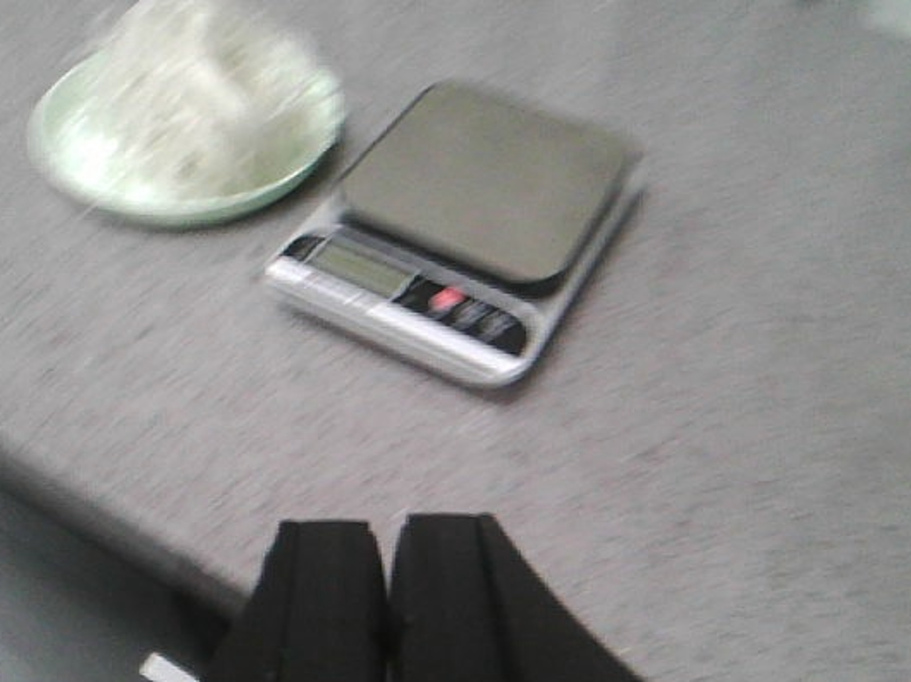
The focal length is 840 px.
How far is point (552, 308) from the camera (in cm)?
42.7
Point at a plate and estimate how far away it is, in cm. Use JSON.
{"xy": [73, 160], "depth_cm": 50.1}
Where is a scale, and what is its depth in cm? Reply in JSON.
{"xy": [451, 249], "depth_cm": 43.4}
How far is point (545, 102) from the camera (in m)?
0.592
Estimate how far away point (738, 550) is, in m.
0.366
